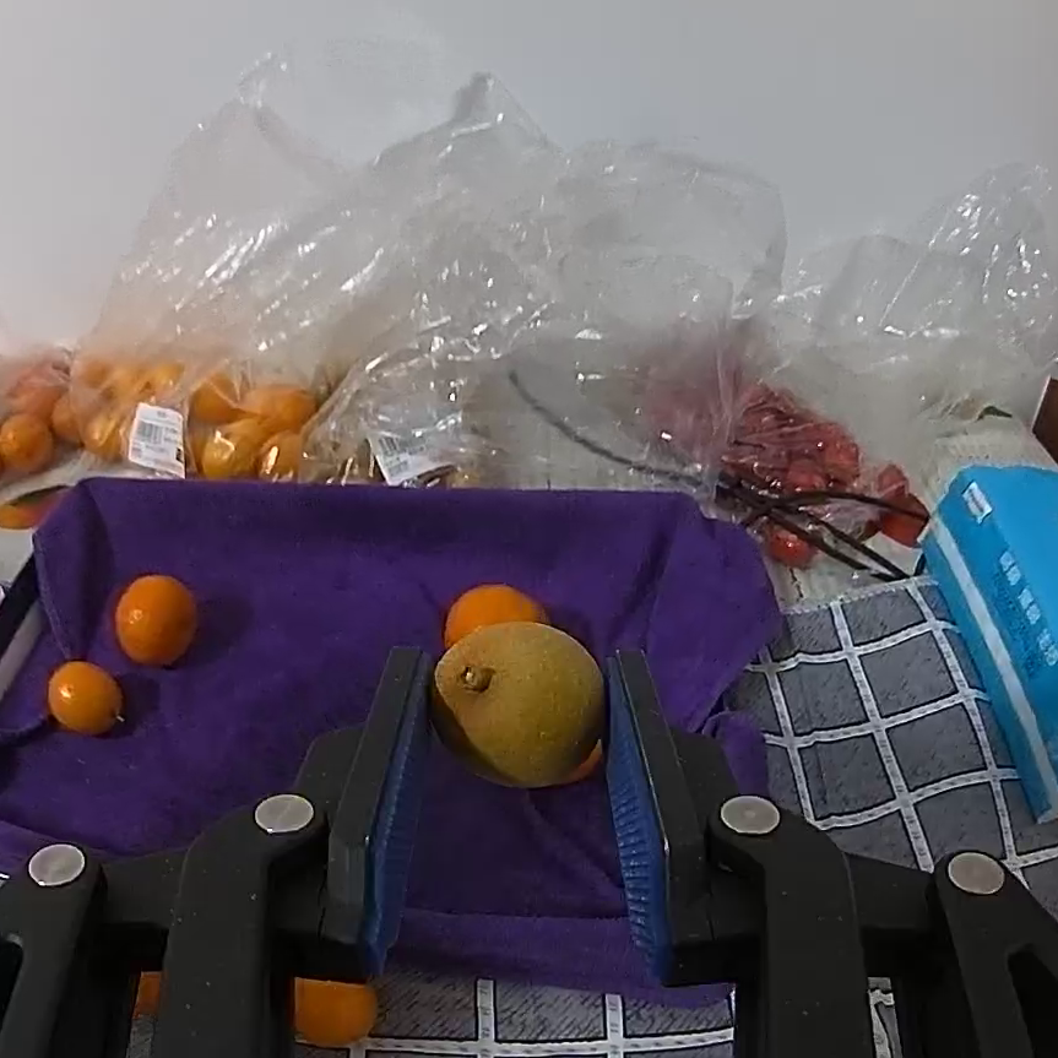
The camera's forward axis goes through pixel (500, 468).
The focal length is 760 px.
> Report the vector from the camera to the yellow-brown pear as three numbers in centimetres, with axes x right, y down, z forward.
(0.1, 3.2, 10.1)
